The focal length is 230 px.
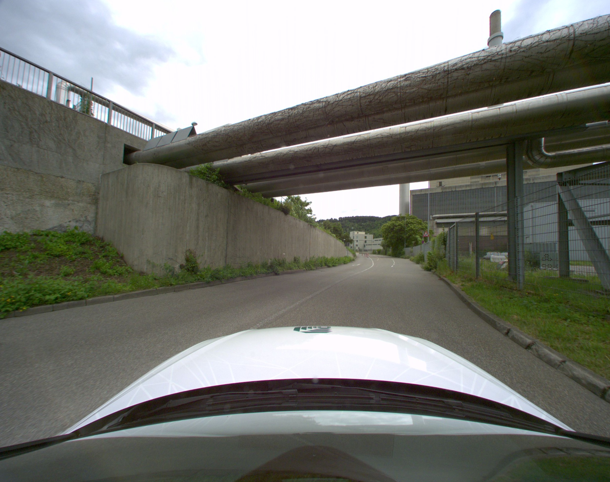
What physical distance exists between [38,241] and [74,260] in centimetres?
164

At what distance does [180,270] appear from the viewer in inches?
350

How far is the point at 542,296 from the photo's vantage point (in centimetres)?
509

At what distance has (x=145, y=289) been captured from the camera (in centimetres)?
658

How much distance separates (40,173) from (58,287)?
621cm

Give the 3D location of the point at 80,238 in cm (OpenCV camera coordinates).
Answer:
(-816, -3, 815)

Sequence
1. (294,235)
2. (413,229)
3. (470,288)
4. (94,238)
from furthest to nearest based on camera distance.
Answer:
1. (413,229)
2. (294,235)
3. (94,238)
4. (470,288)

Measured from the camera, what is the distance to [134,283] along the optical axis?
6963 millimetres

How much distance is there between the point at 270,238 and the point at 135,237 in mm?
7354

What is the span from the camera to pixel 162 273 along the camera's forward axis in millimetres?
8373

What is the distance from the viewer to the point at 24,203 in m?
8.03

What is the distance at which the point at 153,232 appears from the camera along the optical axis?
8249 mm

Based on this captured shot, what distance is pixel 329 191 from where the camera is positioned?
1387cm

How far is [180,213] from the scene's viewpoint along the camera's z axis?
8.92m

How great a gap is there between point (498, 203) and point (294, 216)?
12934 mm

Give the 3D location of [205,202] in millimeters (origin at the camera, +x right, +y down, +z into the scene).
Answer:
(-4528, -1612, 9996)

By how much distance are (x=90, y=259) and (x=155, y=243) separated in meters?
1.90

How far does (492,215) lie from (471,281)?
2.63 m

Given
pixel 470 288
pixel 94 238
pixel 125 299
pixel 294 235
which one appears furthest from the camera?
pixel 294 235

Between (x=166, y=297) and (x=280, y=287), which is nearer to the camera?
(x=166, y=297)

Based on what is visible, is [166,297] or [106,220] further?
[106,220]

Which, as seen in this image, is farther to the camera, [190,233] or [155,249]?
[190,233]

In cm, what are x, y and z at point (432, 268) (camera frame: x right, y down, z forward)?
(833, 195, 1543)
